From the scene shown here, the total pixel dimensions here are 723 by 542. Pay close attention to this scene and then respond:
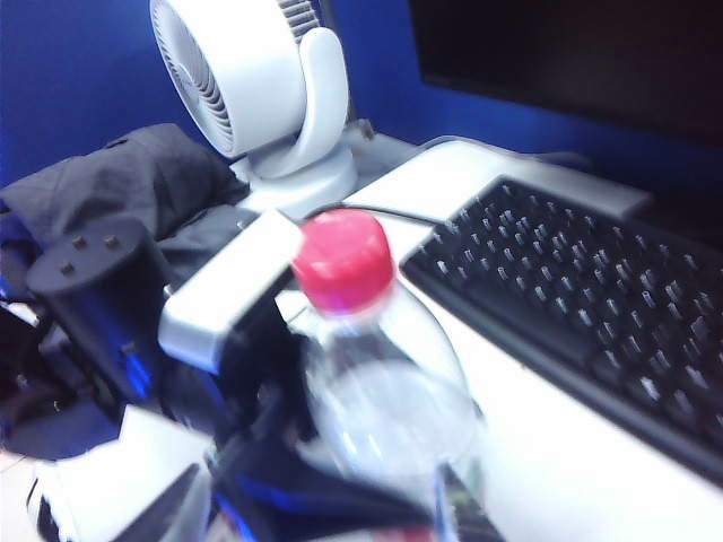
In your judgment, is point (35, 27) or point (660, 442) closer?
point (660, 442)

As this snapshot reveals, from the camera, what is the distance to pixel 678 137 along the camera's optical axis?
1.092ft

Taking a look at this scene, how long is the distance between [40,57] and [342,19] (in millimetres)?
409

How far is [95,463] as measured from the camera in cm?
39.0

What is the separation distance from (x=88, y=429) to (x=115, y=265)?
113mm

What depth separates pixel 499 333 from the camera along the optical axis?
39.7 cm

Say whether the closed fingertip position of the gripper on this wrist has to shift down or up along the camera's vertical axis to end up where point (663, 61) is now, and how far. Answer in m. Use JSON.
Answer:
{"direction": "up", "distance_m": 0.162}

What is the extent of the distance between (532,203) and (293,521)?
36.1cm

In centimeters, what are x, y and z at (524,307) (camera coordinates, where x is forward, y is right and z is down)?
(39.5, 12.0, 3.0)

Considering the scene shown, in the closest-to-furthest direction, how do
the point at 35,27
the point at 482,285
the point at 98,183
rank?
the point at 482,285 < the point at 98,183 < the point at 35,27

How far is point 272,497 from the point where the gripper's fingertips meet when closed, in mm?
122

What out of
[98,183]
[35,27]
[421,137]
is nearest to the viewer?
[98,183]

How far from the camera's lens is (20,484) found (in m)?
0.397

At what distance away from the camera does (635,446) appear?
1.061 feet

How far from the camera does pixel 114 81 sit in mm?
639

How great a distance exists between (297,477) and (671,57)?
311mm

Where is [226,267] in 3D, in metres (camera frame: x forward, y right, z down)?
(0.198, -0.054, -0.001)

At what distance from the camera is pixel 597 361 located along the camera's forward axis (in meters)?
0.345

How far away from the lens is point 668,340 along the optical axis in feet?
1.109

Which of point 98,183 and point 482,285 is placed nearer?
point 482,285

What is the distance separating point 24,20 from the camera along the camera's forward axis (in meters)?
0.558

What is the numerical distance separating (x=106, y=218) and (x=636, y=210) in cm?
50.0

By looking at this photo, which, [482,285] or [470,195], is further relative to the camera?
[470,195]

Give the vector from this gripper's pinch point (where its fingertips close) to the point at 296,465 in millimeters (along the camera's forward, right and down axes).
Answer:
(111, -20, 42)

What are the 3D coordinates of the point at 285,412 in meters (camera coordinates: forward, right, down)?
(0.222, -0.036, 0.062)

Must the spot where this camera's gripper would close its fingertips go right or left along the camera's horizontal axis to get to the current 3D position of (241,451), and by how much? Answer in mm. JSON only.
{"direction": "left", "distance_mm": 44}

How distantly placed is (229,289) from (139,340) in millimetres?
86
